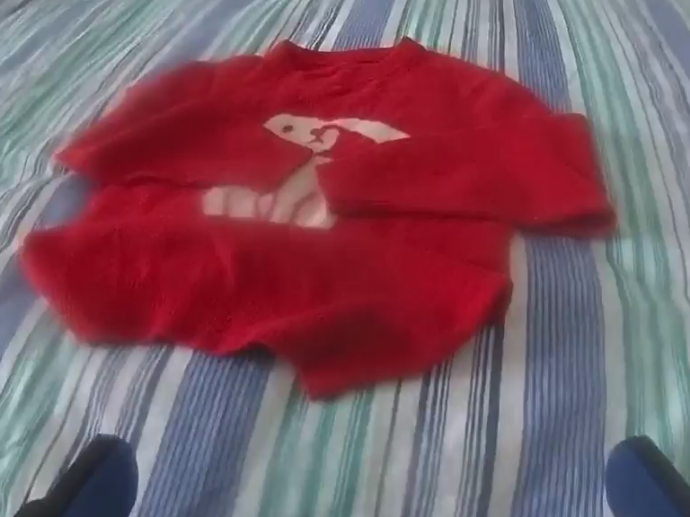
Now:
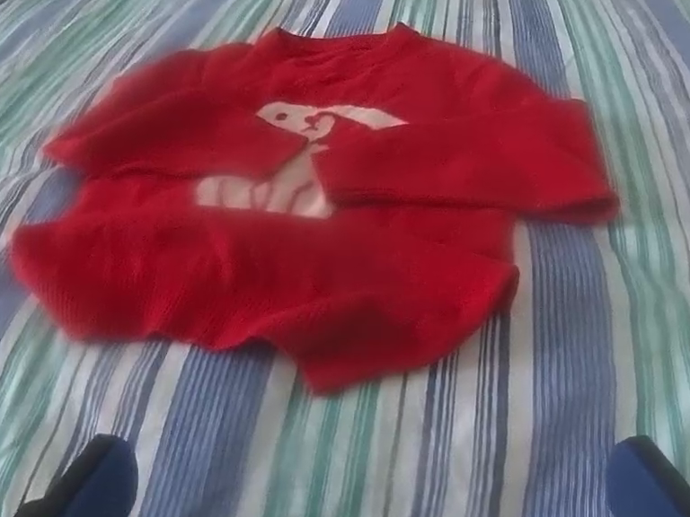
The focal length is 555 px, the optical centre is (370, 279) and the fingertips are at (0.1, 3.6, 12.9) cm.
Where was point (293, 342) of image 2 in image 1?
[291, 347]
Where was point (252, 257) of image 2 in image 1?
[255, 264]
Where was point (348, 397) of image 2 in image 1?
[343, 401]
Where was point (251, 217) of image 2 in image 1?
[255, 226]
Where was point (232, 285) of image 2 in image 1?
[234, 292]
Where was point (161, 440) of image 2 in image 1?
[162, 439]
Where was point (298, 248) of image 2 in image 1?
[300, 256]
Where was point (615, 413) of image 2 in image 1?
[605, 424]
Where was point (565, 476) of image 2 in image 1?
[553, 483]
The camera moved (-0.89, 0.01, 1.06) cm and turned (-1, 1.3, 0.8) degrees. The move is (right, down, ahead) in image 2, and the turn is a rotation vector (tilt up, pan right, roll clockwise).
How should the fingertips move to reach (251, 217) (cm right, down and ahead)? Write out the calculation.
In image 1: (255, 226)
Lens distortion: too large to triangulate
Depth ≈ 35.4 cm
Right of the camera ≈ -7.8 cm
Down from the camera ≈ -4.1 cm
From the fingertips = (right, down, depth) − fingertips = (-7.8, -4.1, 35.4) − (0.1, 3.6, 12.9) = (-7.9, -7.7, 22.5) cm
Between the fingers? no
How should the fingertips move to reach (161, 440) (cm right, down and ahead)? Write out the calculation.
In image 1: (162, 439)
Lens distortion: too large to triangulate
Depth ≈ 28.6 cm
Right of the camera ≈ -11.7 cm
Down from the camera ≈ 9.0 cm
From the fingertips = (right, down, depth) − fingertips = (-11.7, 9.0, 28.6) − (0.1, 3.6, 12.9) = (-11.8, 5.4, 15.7) cm
Between the fingers? no
